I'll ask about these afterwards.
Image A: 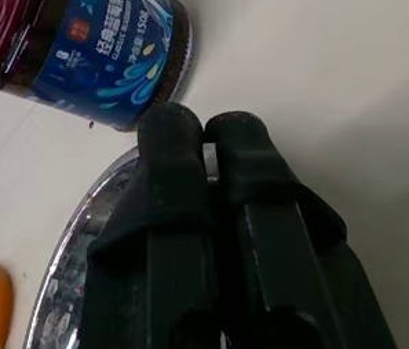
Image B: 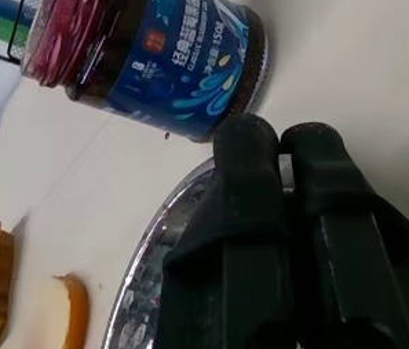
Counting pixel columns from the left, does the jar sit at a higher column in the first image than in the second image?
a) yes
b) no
b

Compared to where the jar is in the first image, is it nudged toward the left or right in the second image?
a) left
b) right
b

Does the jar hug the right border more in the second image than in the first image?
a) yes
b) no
a

